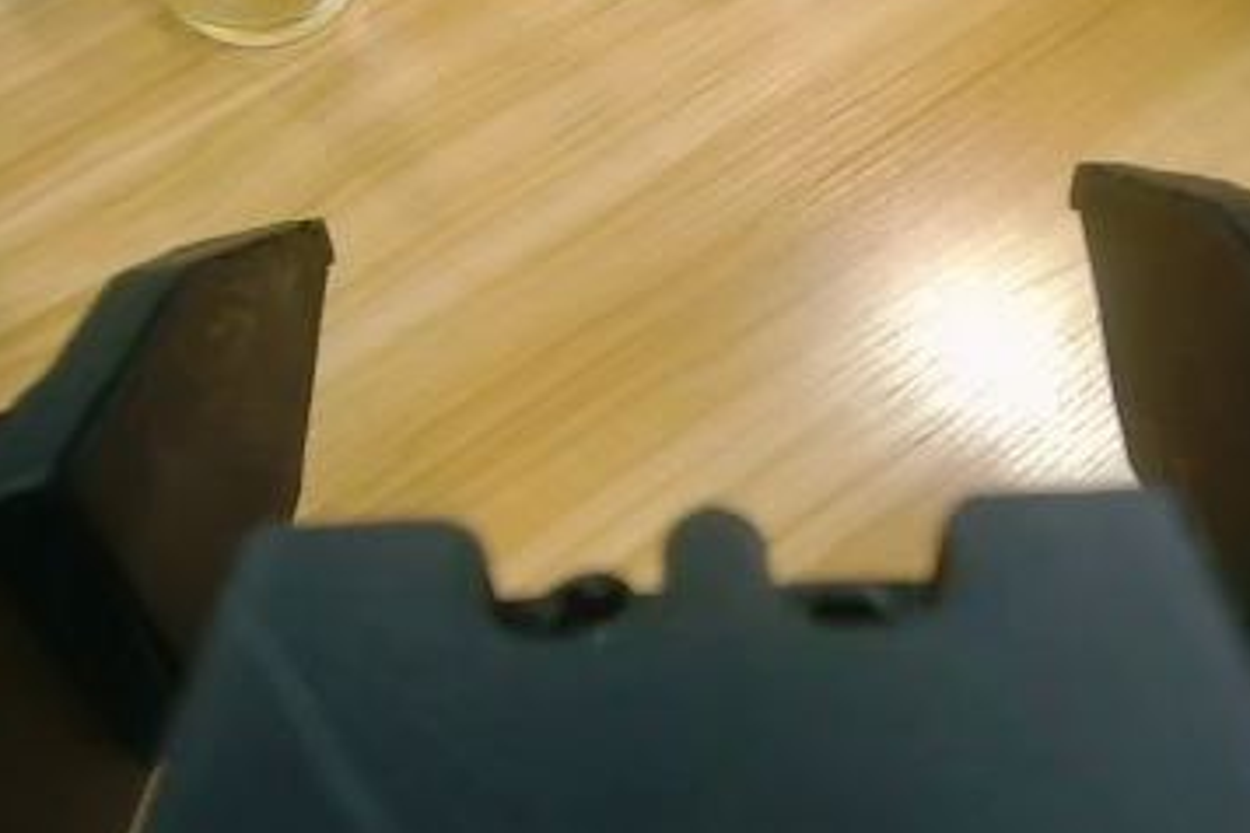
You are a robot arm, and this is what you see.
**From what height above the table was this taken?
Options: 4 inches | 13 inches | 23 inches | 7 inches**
13 inches

